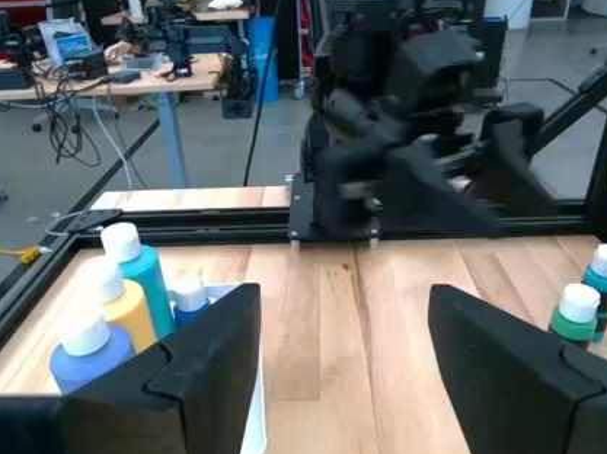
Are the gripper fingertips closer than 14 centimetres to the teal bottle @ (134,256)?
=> Nope
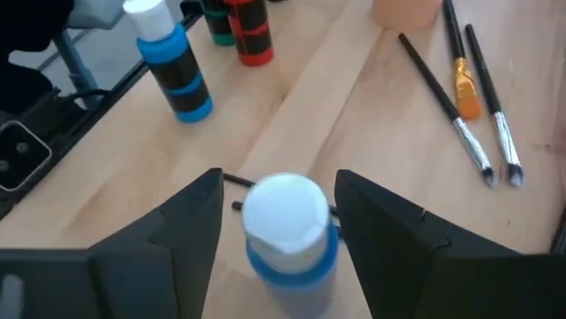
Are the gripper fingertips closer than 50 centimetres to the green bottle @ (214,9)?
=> Yep
